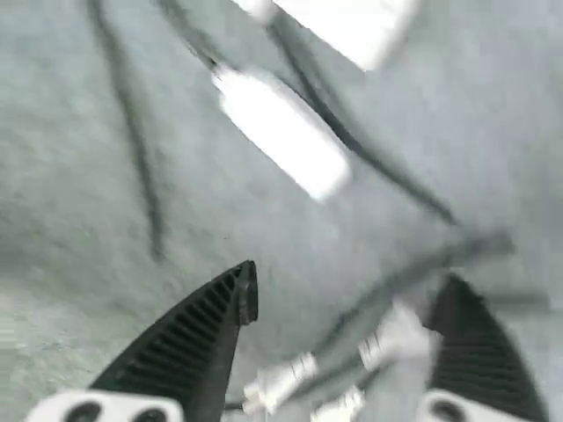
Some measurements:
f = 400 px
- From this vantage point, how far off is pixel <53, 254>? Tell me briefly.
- Depth: 21.8 centimeters.
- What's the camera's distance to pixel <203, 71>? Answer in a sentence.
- I'd estimate 17.5 centimeters.
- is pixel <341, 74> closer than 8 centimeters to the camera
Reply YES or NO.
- NO
